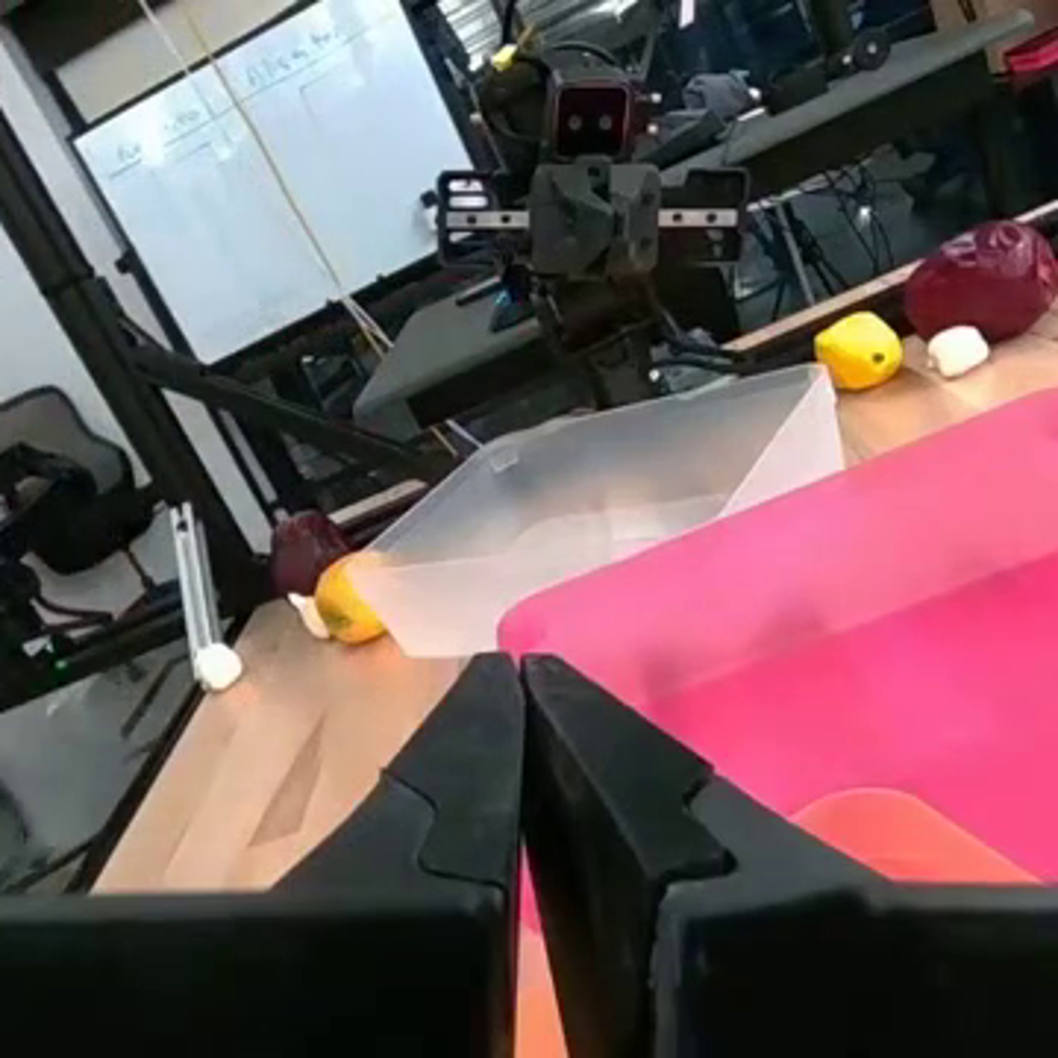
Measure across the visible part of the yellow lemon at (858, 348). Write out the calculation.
True span ≈ 4.9 cm
Endpoints: (839, 323), (883, 381)
Apparent span = √((883 - 839)² + (381 - 323)²) = 73 px
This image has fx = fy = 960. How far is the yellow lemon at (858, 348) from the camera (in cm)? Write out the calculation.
Distance = focal length · true span / apparent span = 960 · 4.9 / 73 = 64.4 cm
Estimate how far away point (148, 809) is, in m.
0.574
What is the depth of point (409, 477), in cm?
78.0
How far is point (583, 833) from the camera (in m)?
0.076
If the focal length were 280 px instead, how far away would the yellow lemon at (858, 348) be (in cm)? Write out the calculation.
Distance = focal length · true span / apparent span = 280 · 4.9 / 73 = 18.8 cm
